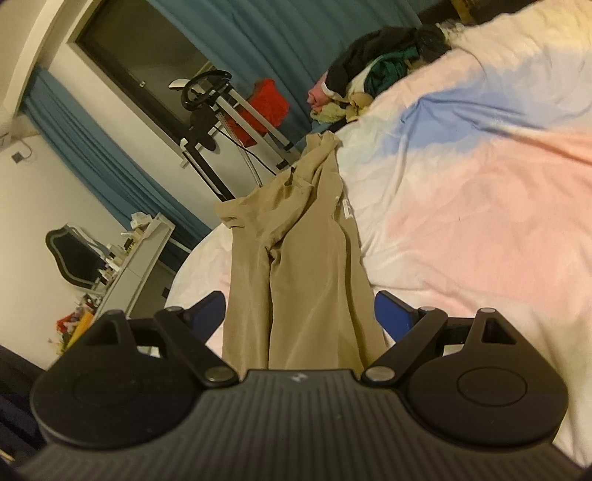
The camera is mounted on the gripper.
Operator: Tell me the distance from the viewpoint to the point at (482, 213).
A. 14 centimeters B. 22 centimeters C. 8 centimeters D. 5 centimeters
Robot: B. 22 centimeters
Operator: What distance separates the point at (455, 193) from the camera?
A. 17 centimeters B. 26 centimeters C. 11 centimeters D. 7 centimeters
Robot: B. 26 centimeters
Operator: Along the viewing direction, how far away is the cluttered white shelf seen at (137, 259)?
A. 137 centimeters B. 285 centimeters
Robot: A. 137 centimeters
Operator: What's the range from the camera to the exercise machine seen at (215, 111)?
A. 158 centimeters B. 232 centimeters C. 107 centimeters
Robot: C. 107 centimeters
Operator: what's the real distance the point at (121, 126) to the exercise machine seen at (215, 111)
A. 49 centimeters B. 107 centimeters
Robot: B. 107 centimeters
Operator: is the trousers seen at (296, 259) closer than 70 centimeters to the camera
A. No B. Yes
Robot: B. Yes
